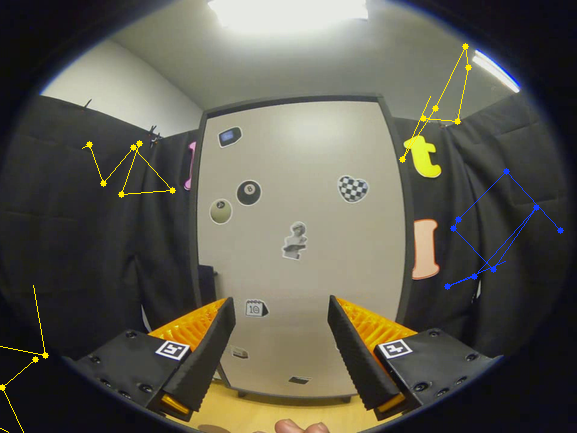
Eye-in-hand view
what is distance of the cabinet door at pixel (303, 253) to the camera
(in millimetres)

297 mm.

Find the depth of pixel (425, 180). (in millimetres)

895 mm.

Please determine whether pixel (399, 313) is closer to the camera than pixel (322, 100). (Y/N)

Y.

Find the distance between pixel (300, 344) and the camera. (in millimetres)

283 mm.

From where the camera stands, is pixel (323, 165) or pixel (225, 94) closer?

Pixel (323, 165).

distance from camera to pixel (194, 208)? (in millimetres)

344 mm.

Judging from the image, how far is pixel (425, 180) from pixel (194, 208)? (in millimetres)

1151 mm.

